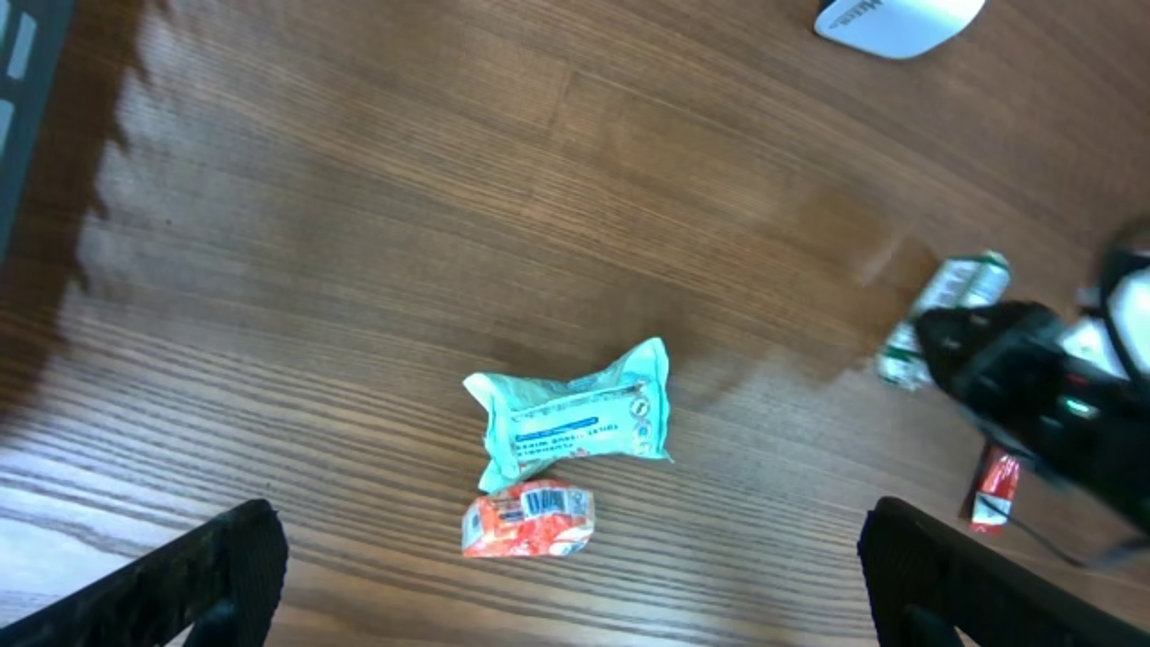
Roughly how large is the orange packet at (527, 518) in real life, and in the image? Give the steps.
Actual span ≈ 7.4 cm
Edges: (464, 518), (593, 518)
Apparent span = 593 - 464 = 129 px
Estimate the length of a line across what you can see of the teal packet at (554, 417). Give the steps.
Actual span ≈ 10.7 cm
Edges: (488, 430), (666, 397)
Apparent span = √((666 - 488)² + (430 - 397)²) = 181 px
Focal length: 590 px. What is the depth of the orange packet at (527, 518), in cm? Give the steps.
Distance = focal length · actual span / apparent span = 590 · 7.4 / 129 = 33.8 cm
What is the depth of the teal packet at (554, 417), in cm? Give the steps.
Distance = focal length · actual span / apparent span = 590 · 10.7 / 181 = 34.9 cm
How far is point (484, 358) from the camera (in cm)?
35.9
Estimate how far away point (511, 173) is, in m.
0.35
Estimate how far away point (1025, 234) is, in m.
0.47
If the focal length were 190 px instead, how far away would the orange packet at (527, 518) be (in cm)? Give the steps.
Distance = focal length · actual span / apparent span = 190 · 7.4 / 129 = 10.9 cm
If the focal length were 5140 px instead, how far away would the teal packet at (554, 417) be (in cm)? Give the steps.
Distance = focal length · actual span / apparent span = 5140 · 10.7 / 181 = 303.9 cm
